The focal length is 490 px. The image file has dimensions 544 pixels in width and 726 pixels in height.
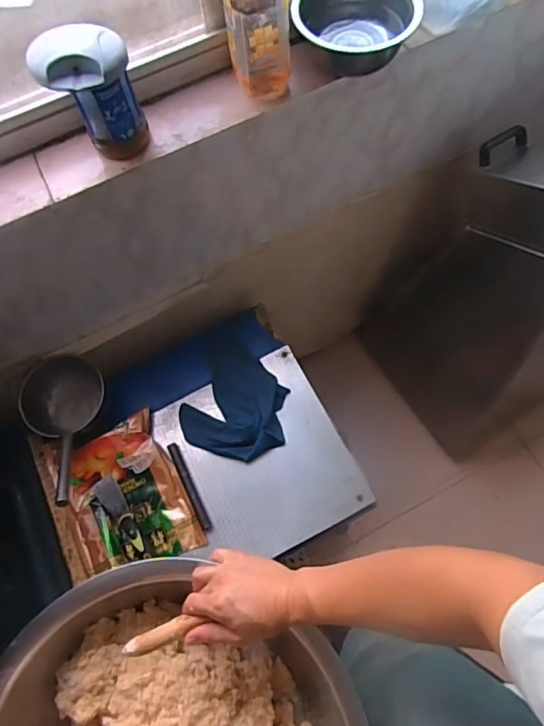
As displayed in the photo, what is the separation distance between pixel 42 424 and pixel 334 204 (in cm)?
75.5

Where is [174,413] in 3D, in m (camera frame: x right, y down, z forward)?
(-0.202, 0.105, 1.013)

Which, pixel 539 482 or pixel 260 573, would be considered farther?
pixel 539 482

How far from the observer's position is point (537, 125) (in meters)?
1.080

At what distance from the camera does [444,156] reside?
1.073 metres

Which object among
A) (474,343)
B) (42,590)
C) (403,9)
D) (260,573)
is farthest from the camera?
(474,343)

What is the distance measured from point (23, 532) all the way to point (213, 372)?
0.465 metres

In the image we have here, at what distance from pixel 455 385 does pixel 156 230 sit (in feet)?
3.031

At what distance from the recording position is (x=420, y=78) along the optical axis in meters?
0.846

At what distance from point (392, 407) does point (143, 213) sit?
0.953 metres

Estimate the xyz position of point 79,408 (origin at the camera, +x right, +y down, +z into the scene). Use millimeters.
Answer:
(-411, 97, 1046)

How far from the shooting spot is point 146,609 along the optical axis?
0.655 m

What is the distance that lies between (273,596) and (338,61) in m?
0.760

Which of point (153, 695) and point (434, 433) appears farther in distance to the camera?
point (434, 433)

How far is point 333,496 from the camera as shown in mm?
941

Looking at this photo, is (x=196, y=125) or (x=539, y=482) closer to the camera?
(x=196, y=125)

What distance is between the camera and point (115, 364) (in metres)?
0.978

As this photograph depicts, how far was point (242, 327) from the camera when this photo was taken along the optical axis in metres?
1.048

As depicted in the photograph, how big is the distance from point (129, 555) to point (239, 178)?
709 millimetres

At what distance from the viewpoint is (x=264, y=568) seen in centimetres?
55.3

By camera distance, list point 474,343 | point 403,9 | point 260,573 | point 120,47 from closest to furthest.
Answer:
1. point 260,573
2. point 120,47
3. point 403,9
4. point 474,343

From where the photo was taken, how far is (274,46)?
0.679 m

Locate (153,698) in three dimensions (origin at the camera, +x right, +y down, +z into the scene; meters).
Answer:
(-0.143, 0.407, 0.593)
